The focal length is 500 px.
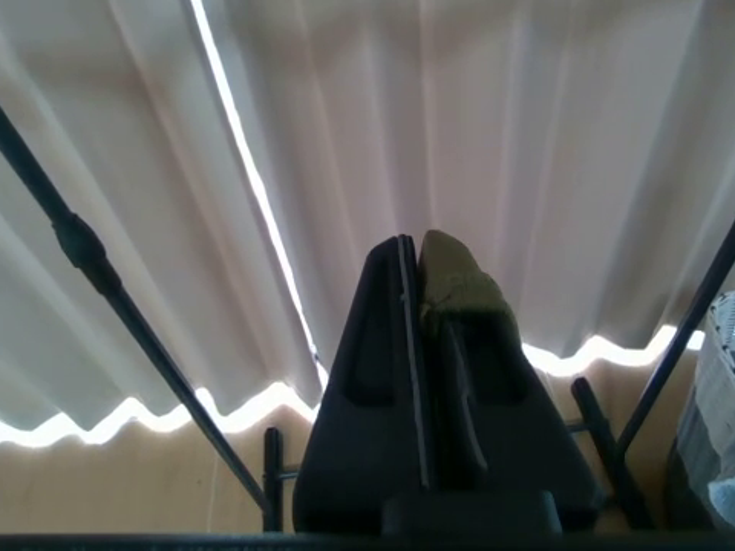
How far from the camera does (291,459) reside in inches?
46.00

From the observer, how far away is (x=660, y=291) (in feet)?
3.496

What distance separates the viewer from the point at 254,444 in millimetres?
1200

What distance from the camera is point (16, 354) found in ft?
3.497

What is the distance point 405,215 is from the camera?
0.857 meters

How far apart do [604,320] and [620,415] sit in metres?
0.225

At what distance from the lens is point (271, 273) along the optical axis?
93.1cm

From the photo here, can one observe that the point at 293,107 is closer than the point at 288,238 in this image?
Yes

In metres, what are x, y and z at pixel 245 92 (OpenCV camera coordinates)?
(-0.164, -0.249, 0.684)

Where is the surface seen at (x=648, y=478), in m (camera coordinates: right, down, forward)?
(0.580, 0.419, 1.016)

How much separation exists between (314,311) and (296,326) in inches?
2.42

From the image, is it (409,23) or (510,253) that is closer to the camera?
(409,23)

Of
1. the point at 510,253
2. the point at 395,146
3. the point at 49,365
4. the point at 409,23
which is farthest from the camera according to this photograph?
the point at 49,365

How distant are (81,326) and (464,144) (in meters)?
0.839

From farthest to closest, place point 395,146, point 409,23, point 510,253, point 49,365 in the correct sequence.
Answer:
1. point 49,365
2. point 510,253
3. point 395,146
4. point 409,23

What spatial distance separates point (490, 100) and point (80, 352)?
101.2cm

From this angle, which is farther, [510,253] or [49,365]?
[49,365]

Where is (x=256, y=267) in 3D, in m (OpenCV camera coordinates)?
(-0.204, -0.016, 0.934)

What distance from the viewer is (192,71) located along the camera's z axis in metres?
0.672

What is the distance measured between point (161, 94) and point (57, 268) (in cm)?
41.0

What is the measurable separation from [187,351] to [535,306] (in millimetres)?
754

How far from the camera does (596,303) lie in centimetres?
105.0

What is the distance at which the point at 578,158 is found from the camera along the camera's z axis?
81.6cm
